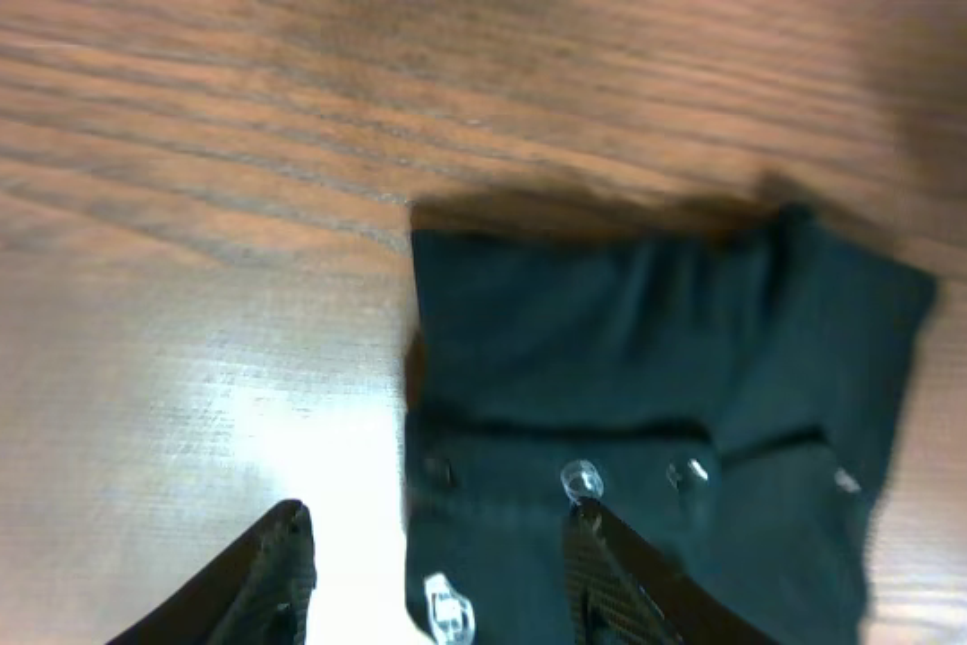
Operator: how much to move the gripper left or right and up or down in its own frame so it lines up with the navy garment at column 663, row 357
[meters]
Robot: 0.077 to the right, 0.025 down
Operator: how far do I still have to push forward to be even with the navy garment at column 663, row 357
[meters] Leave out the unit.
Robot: 0.103
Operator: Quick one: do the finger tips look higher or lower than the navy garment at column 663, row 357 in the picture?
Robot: lower
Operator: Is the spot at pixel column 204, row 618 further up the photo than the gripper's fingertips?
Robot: no
